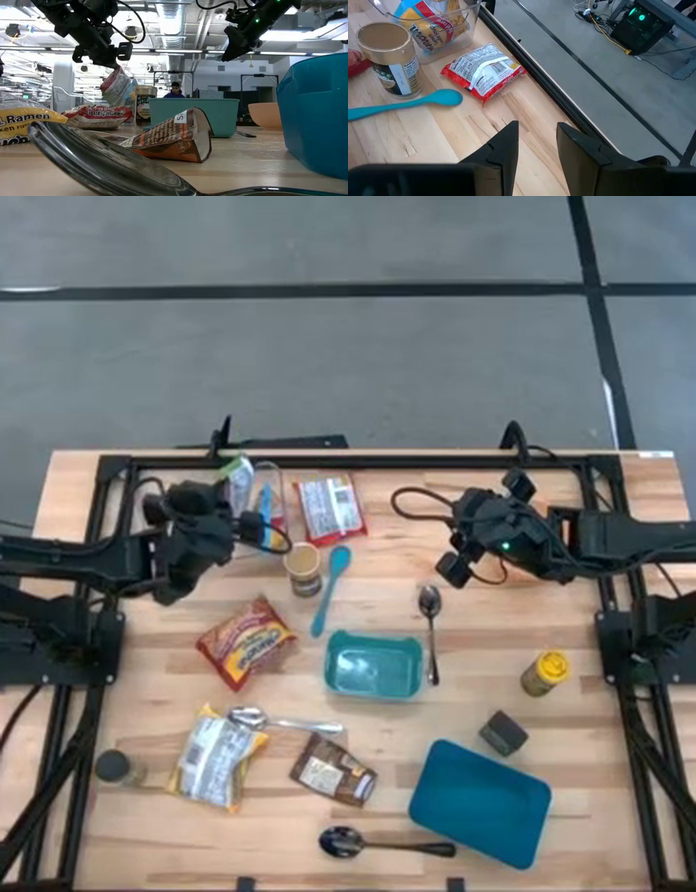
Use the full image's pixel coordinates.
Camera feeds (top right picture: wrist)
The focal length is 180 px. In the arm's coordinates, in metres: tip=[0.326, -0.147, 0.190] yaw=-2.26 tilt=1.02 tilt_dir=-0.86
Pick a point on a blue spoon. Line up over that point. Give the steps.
Blue spoon: pixel (402, 104)
Spot straight below the gripper: (493, 188)
Error right in the picture ≈ -0.165 m
Error up in the picture ≈ 0.117 m
Picture right, in the arm's axes = (cos(yaw), sin(yaw)) = (cos(-2.26), sin(-2.26)) = (-0.636, -0.772)
Picture up, in the arm's axes = (-sin(yaw), cos(yaw)) = (0.772, -0.636)
Move = error right × picture right + error up × picture up = -0.165 × (-0.636, -0.772) + 0.117 × (0.772, -0.636) = (0.195, 0.053) m
New position = tip + move = (0.326, -0.147) + (0.195, 0.053) = (0.521, -0.094) m
Distance to move = √(0.195² + 0.053²) = 0.202 m
Lined up before moving (within 0.02 m)? 0.202 ≥ 0.02, so no
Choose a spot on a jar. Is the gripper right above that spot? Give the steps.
Jar: pixel (390, 59)
Spot straight below the gripper: (493, 188)
Error right in the picture ≈ -0.162 m
Error up in the picture ≈ 0.128 m
Picture right, in the arm's axes = (cos(yaw), sin(yaw)) = (cos(-2.26), sin(-2.26)) = (-0.636, -0.772)
Picture up, in the arm's axes = (-sin(yaw), cos(yaw)) = (0.772, -0.636)
Move = error right × picture right + error up × picture up = -0.162 × (-0.636, -0.772) + 0.128 × (0.772, -0.636) = (0.202, 0.044) m
New position = tip + move = (0.326, -0.147) + (0.202, 0.044) = (0.528, -0.103) m
Distance to move = √(0.202² + 0.044²) = 0.207 m
Lined up (within 0.02 m)? 0.207 ≥ 0.02, so no
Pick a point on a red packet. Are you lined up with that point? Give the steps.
Red packet: pixel (483, 72)
Spot straight below the gripper: (493, 188)
Error right in the picture ≈ -0.045 m
Error up in the picture ≈ 0.186 m
Picture right, in the arm's axes = (cos(yaw), sin(yaw)) = (cos(-2.26), sin(-2.26)) = (-0.636, -0.772)
Picture up, in the arm's axes = (-sin(yaw), cos(yaw)) = (0.772, -0.636)
Move = error right × picture right + error up × picture up = -0.045 × (-0.636, -0.772) + 0.186 × (0.772, -0.636) = (0.172, -0.084) m
New position = tip + move = (0.326, -0.147) + (0.172, -0.084) = (0.498, -0.231) m
Distance to move = √(0.172² + (-0.084)²) = 0.191 m
Lined up (within 0.02 m)? 0.191 ≥ 0.02, so no
